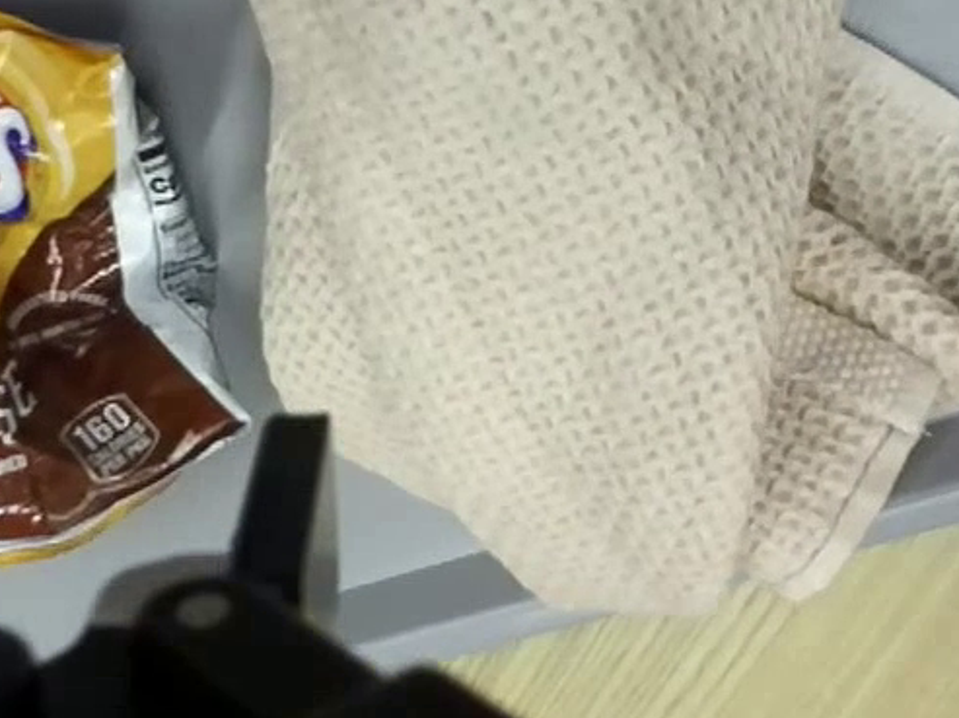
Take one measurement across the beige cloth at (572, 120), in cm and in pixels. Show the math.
True size ~ 14.6 cm
Opposite edges: (273, 142), (945, 94)
Apparent size = sqrt((945 - 273)**2 + (142 - 94)**2) = 674 px
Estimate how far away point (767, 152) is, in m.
0.250
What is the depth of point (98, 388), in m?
0.316
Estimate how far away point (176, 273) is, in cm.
33.6
